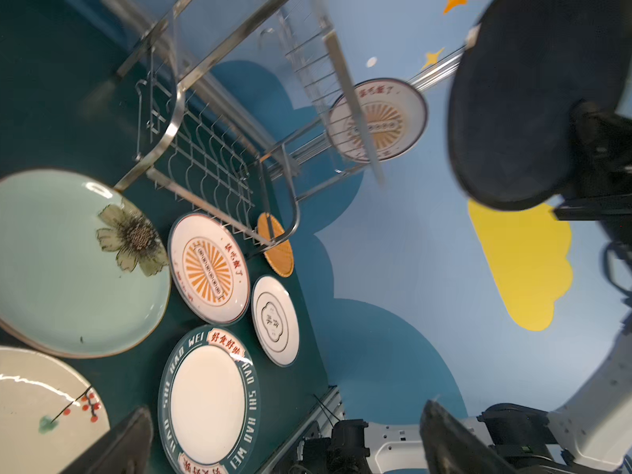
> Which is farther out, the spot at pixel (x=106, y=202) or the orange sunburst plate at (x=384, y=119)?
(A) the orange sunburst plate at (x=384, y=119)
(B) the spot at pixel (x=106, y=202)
A
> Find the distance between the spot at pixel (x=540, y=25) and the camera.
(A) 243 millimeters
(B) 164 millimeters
A
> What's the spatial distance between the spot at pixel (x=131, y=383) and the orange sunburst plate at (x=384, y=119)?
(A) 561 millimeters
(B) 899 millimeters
A
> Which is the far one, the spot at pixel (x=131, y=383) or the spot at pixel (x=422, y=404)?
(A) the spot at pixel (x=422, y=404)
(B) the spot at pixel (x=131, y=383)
A
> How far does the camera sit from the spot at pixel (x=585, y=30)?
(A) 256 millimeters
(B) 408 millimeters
A
